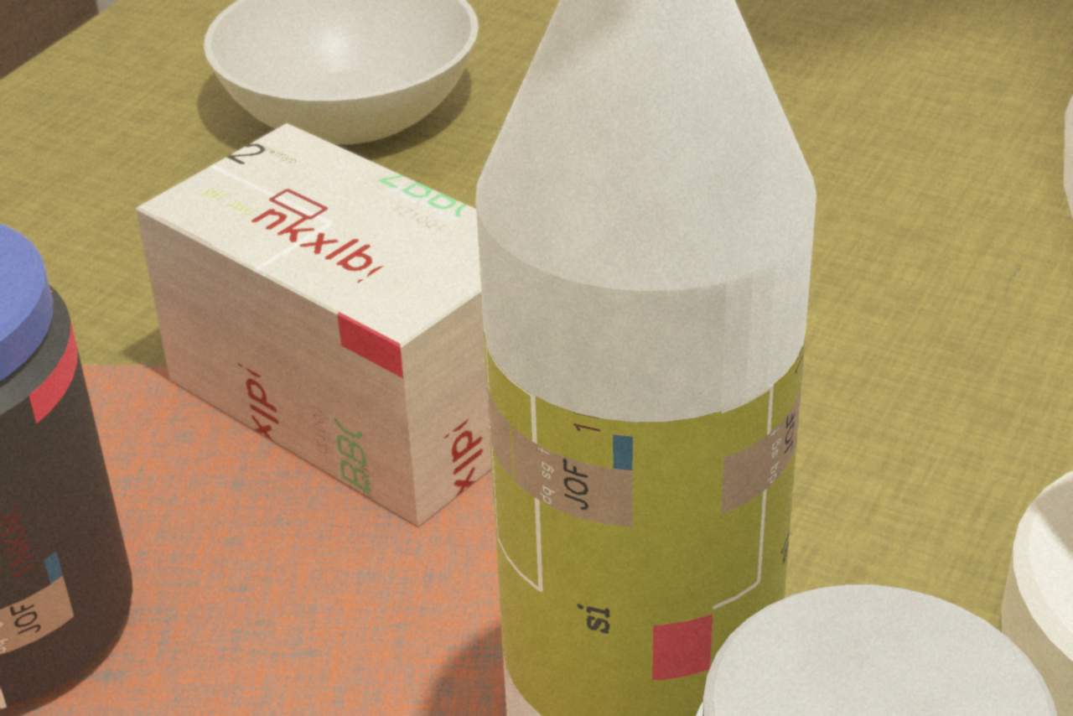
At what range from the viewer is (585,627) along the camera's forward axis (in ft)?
1.425

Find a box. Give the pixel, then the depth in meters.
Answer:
(329, 313), 0.553 meters

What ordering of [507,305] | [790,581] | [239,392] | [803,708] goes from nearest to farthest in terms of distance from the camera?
[803,708], [507,305], [790,581], [239,392]

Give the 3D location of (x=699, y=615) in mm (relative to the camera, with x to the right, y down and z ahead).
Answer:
(40, 63, 430)

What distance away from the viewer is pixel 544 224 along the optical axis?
37.2 cm

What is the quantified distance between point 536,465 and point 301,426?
20.5 cm

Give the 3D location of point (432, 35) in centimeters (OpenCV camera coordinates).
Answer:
(-4.8, -14.7, 80.8)

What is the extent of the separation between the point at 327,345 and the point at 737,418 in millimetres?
202

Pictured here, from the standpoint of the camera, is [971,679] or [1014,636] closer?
[971,679]

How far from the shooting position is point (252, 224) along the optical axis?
590mm

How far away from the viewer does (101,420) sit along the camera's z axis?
631 millimetres

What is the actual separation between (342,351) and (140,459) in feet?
0.330

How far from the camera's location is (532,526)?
1.395 feet

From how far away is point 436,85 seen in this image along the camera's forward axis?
0.744 m

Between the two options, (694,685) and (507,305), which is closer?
(507,305)

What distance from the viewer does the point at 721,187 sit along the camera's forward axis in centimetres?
36.5

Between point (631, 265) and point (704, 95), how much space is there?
38mm

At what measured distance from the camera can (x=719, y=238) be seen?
1.205 feet
